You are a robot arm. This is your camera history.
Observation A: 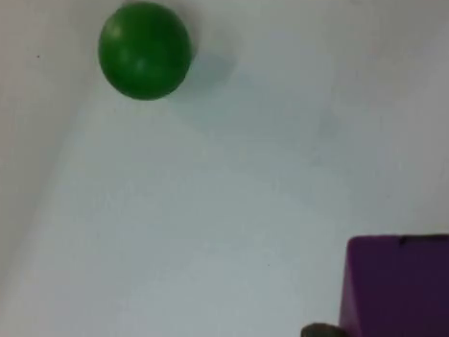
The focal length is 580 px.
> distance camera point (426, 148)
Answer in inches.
About 11.6 inches.
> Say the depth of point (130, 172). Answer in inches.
About 12.3 inches.
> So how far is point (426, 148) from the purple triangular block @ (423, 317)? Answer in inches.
About 7.8 inches.
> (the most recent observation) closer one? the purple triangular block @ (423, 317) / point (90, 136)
The purple triangular block @ (423, 317).
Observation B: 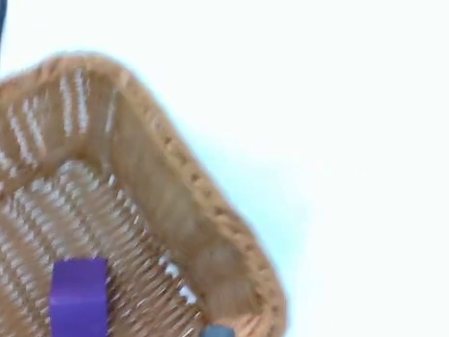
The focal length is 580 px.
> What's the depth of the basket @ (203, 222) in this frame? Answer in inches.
About 14.5 inches.
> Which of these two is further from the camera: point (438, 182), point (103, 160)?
Point (438, 182).
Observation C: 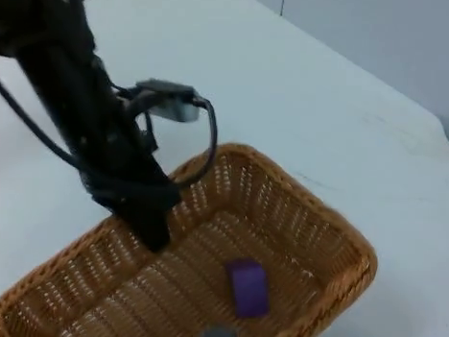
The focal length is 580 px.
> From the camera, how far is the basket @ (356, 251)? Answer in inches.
About 20.8 inches.
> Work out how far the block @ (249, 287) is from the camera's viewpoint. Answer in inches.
About 21.3 inches.
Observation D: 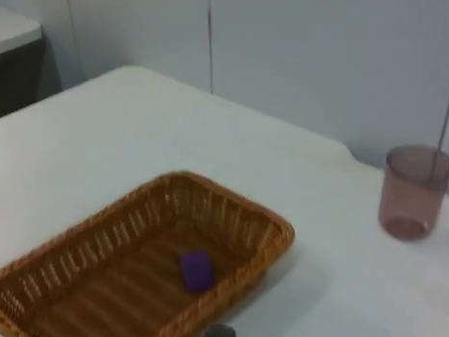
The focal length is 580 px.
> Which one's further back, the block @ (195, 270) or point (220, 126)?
Point (220, 126).
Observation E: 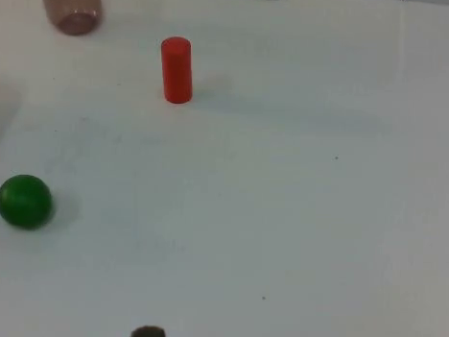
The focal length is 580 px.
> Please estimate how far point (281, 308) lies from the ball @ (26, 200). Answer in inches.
About 8.7 inches.
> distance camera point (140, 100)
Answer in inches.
About 23.9 inches.
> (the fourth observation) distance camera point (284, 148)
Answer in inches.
About 34.9 inches.
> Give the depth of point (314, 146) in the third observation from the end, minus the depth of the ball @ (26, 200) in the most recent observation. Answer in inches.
9.9 inches.
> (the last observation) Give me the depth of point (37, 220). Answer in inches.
About 18.6 inches.
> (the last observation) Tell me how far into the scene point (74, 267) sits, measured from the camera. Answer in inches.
About 18.1 inches.
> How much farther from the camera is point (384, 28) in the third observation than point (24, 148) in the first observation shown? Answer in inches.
17.4 inches.
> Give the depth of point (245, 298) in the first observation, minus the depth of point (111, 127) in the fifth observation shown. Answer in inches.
-10.3 inches.
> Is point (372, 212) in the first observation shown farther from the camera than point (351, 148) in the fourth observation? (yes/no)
No.
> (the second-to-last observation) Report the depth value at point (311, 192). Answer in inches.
About 31.0 inches.
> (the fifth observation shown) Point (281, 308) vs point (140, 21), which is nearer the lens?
Point (281, 308).
